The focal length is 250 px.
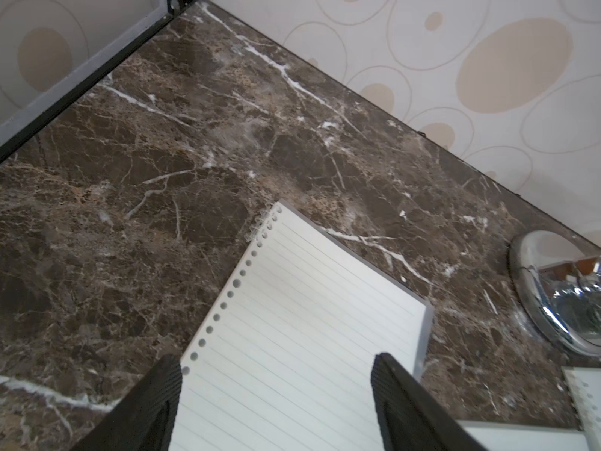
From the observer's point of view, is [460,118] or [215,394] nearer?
[215,394]

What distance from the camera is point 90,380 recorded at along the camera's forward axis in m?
0.150

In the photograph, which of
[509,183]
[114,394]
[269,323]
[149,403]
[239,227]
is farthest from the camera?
[509,183]

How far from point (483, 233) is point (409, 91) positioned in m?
0.212

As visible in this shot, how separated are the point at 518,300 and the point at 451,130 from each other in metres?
0.237

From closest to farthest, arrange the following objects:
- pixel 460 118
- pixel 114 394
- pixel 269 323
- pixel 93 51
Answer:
pixel 114 394 → pixel 269 323 → pixel 93 51 → pixel 460 118

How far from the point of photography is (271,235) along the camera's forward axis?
0.774ft

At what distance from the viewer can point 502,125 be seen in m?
0.394

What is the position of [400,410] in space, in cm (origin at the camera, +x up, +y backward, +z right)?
(-5.2, -7.9, 2.9)

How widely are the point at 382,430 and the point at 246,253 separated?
156 mm

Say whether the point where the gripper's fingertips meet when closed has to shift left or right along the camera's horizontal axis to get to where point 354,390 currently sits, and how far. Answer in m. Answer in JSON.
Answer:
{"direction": "right", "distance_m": 0.053}

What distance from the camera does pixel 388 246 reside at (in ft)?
0.946

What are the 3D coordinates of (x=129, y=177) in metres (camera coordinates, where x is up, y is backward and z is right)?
(0.039, -0.206, -0.150)

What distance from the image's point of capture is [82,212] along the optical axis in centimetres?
18.1

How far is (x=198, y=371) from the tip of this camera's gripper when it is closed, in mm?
113

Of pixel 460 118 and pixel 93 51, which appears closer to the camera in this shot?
pixel 93 51

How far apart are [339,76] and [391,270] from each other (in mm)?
286

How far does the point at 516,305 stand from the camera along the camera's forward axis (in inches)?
12.93

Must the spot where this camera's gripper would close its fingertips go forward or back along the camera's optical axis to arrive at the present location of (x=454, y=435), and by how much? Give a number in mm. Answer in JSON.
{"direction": "back", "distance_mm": 31}

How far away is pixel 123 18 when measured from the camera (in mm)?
295

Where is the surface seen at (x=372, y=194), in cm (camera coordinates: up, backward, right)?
(3.5, -30.9, 8.3)

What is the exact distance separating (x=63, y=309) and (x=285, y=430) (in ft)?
0.574

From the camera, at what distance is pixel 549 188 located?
1.457ft

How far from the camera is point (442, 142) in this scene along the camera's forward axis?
16.93 inches

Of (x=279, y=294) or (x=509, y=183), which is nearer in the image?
(x=279, y=294)

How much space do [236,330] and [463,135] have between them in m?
0.426

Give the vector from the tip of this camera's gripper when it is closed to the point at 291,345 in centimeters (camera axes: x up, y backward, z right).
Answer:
(-4.2, -11.2, 0.1)
